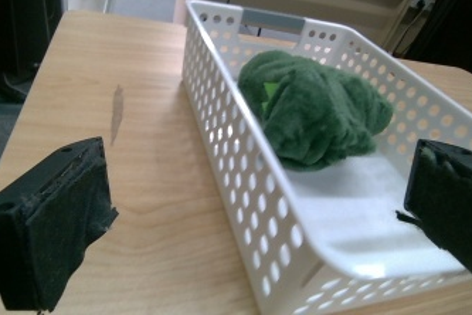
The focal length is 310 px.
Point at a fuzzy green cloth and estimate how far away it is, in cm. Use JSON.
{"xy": [319, 109], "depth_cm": 23.8}
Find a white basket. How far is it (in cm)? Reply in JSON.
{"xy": [335, 258], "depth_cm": 11.1}
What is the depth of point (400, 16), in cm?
171.7
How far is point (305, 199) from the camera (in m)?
0.248
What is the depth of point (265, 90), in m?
0.289
